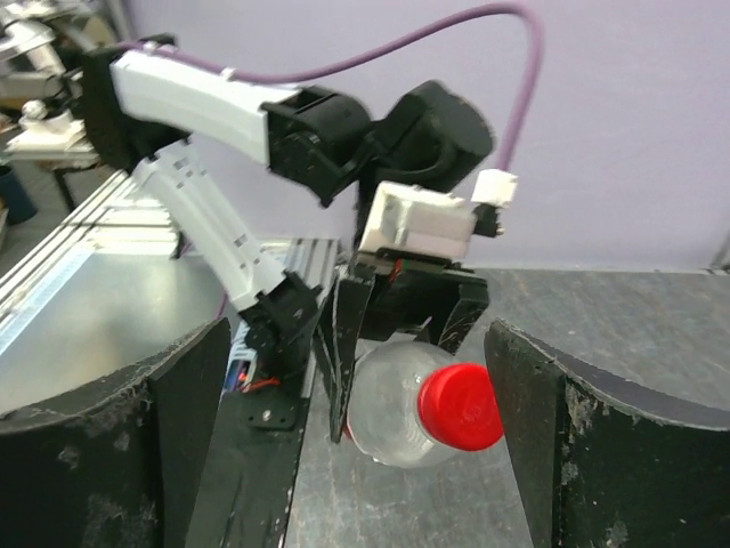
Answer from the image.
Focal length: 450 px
the unlabelled bottle at (422, 408) side relative to gripper (left/right) - Right.
the red cap at (457, 404) lateral offset - Right 0.04 m.
the unlabelled bottle at (422, 408) camera distance - 0.17 m.
